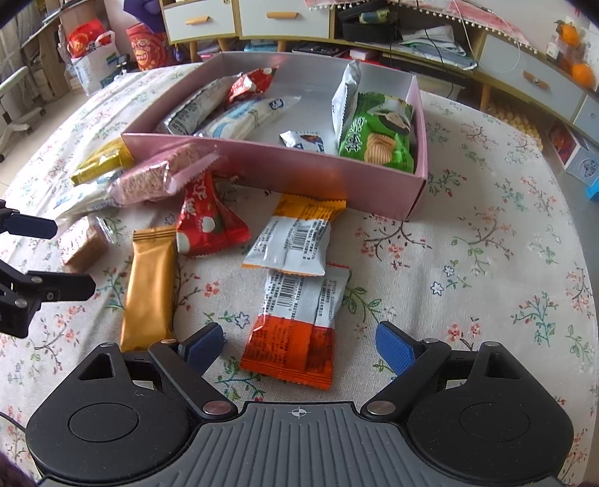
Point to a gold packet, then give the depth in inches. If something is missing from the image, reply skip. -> (151, 288), 5.9 inches
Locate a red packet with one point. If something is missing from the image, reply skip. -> (206, 224)
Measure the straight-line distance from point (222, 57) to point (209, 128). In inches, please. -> 5.9 inches
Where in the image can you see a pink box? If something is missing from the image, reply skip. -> (299, 168)
